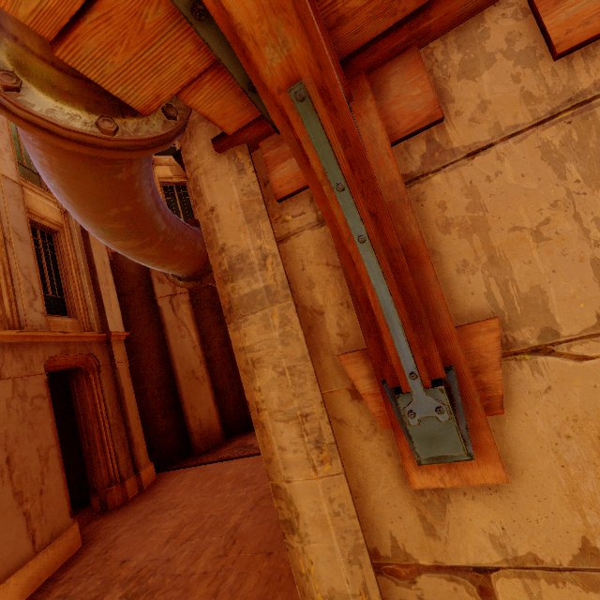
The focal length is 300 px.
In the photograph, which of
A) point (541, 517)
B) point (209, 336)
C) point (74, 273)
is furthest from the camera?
point (209, 336)

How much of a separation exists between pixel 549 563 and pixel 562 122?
1.41 m

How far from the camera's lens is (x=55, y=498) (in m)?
6.08

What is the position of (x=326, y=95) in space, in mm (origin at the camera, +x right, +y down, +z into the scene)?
(68, -522, 764)

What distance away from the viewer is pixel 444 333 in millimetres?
1026

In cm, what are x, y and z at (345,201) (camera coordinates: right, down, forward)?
(13, -29, 89)

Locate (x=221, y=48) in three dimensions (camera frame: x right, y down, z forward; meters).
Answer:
(-0.23, -0.74, 0.88)

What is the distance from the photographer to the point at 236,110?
3.74 feet

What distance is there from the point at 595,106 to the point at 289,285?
1138mm

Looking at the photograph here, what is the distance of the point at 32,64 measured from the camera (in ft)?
2.84

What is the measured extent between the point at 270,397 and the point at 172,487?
8.91m

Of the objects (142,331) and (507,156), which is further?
(142,331)

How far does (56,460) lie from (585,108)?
9.03 meters

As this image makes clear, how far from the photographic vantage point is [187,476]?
8.54 meters

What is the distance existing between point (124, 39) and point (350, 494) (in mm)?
1624

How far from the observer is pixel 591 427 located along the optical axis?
36.4 inches

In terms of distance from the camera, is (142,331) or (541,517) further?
(142,331)

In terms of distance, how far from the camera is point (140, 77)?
2.99ft

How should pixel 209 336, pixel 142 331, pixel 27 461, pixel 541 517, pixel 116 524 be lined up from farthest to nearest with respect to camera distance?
1. pixel 209 336
2. pixel 142 331
3. pixel 116 524
4. pixel 27 461
5. pixel 541 517

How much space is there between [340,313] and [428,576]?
1024 mm

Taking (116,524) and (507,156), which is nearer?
(507,156)

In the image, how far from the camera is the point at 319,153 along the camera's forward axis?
83 cm

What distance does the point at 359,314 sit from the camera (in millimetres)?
1144
